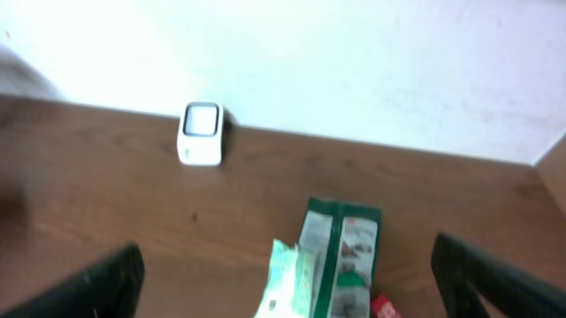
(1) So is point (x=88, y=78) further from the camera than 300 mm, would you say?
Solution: yes
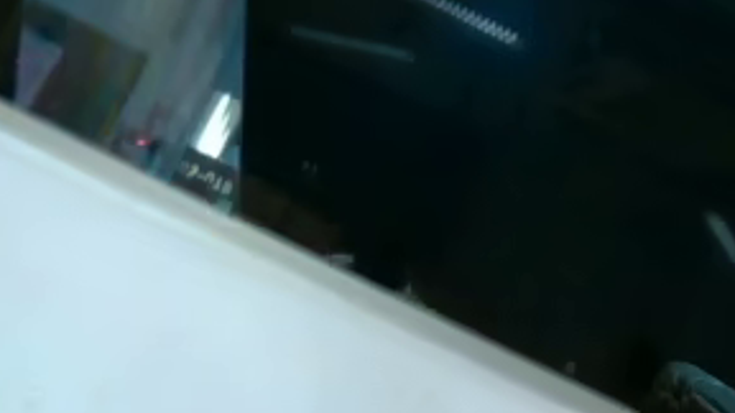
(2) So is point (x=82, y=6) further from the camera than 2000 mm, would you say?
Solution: no
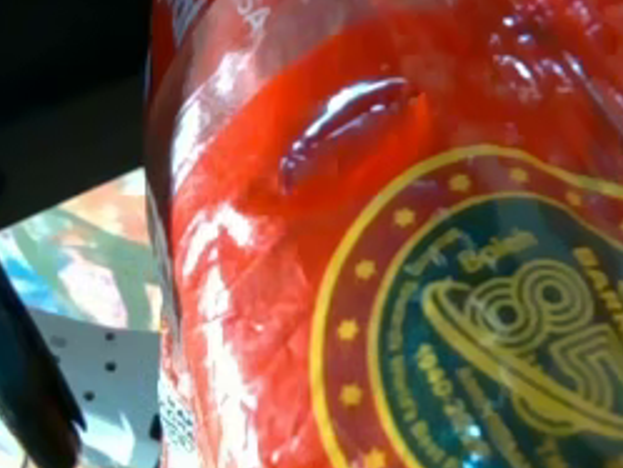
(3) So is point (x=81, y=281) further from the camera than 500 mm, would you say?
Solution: yes
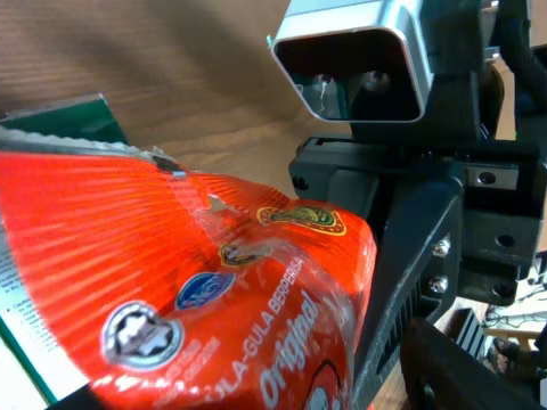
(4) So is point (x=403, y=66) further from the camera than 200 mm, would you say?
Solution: no
